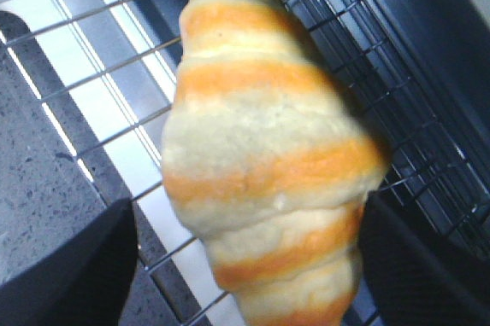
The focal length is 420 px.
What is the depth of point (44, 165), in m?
0.21
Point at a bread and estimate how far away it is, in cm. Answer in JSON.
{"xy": [272, 165], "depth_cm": 12.8}
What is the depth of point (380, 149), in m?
0.15
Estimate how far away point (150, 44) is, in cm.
20.8
